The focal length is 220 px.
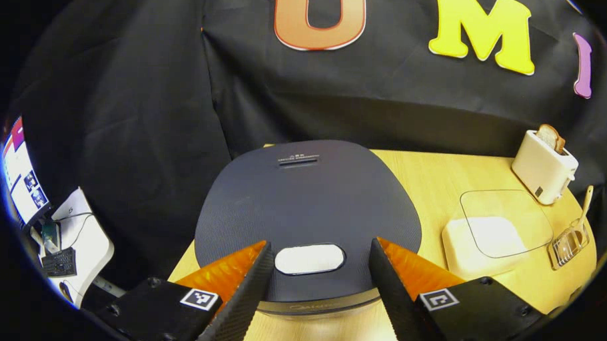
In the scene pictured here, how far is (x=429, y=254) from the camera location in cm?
28.4

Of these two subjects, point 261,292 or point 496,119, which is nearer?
point 261,292

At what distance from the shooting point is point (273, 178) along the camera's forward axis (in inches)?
8.95

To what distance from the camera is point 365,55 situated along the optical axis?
1.462ft

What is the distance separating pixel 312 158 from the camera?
0.251 meters

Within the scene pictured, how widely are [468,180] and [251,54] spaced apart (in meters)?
0.738

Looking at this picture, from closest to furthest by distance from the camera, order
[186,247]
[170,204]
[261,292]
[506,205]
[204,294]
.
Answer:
[204,294] < [261,292] < [506,205] < [170,204] < [186,247]

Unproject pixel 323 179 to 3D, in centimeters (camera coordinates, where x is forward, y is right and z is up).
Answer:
(21.6, 2.0, -1.1)

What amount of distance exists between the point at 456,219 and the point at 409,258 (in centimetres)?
31.1

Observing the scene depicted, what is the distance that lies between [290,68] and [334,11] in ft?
0.742

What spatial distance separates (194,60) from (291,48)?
1.172 feet

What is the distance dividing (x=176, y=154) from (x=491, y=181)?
101.1 cm

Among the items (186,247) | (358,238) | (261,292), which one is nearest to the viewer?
(261,292)

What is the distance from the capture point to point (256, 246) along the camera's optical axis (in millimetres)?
141

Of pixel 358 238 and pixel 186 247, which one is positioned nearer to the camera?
pixel 358 238

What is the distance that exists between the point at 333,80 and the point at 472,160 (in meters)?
0.497

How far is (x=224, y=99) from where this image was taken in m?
0.679

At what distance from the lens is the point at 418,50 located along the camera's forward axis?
15.10 inches

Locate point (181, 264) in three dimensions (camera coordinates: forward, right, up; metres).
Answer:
(0.321, -0.241, -0.206)

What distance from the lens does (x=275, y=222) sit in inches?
6.89

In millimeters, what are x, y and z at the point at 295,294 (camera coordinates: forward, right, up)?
(119, -8, -95)

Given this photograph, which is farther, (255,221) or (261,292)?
(255,221)

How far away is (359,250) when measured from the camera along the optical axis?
0.144 metres
